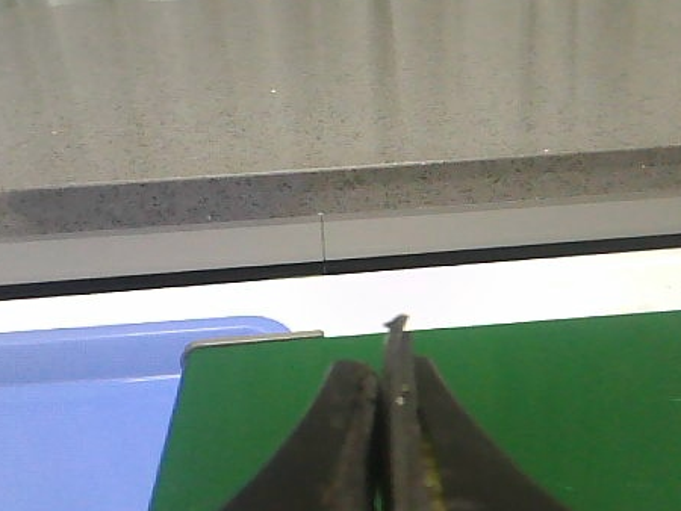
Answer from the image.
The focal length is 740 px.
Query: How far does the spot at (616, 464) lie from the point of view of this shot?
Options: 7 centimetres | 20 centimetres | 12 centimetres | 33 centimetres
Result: 33 centimetres
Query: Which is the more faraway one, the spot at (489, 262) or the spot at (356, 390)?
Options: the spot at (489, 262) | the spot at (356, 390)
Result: the spot at (489, 262)
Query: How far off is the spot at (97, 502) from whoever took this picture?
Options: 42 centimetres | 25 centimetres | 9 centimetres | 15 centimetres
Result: 42 centimetres
